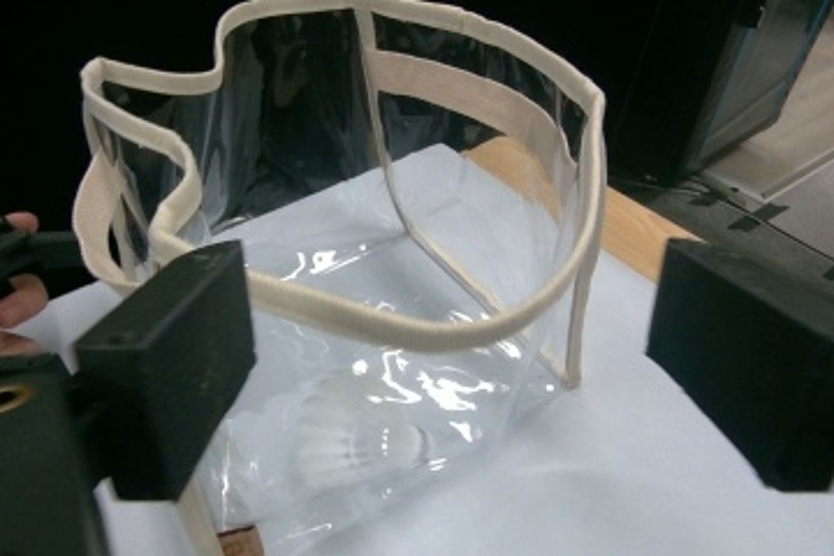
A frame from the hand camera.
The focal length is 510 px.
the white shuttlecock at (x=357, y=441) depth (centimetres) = 31.9
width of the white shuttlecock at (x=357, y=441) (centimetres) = 6.9
